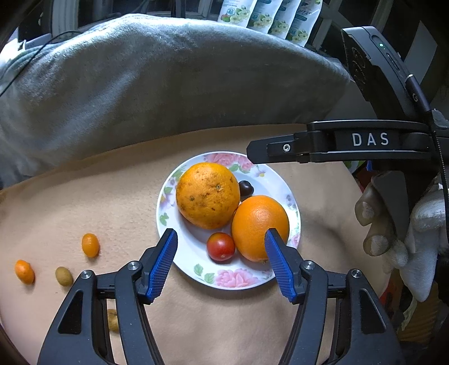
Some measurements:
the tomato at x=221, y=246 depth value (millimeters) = 176
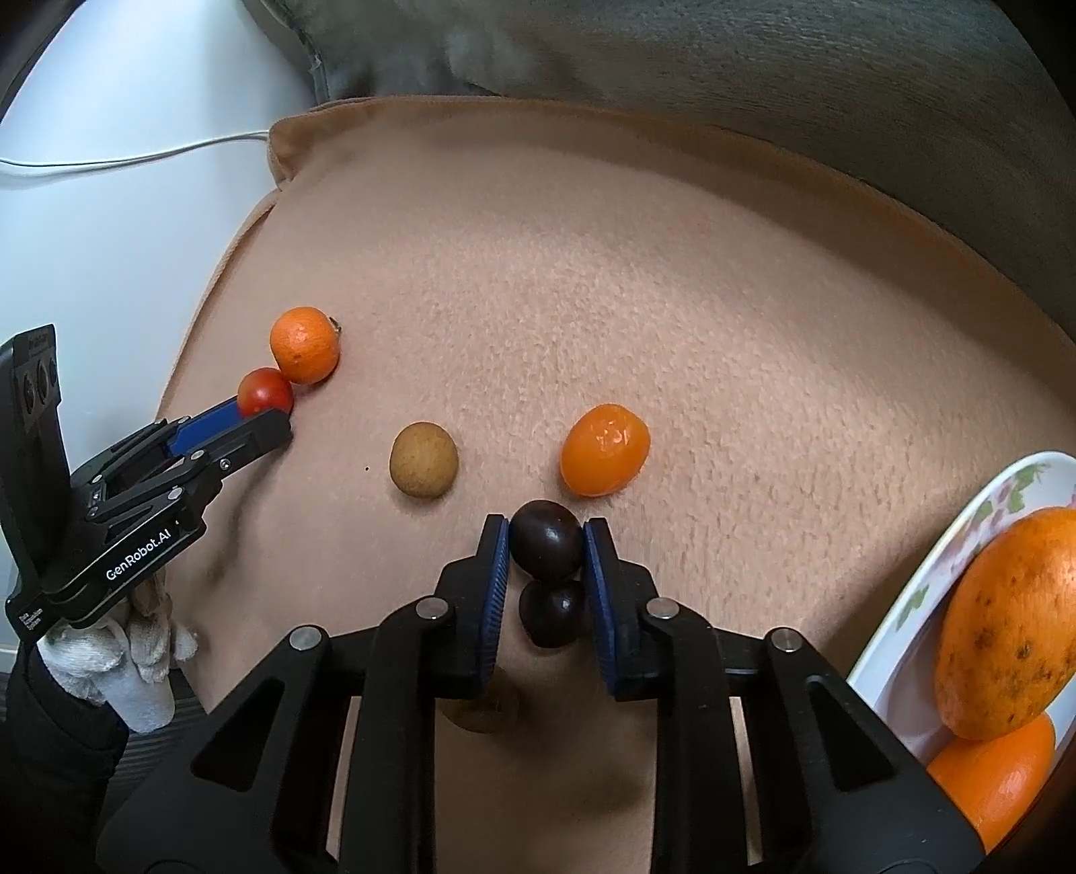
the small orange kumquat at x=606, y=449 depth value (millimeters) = 115
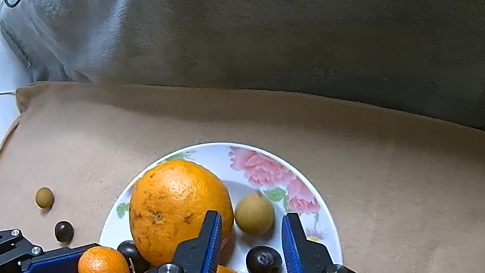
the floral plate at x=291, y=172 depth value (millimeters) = 174
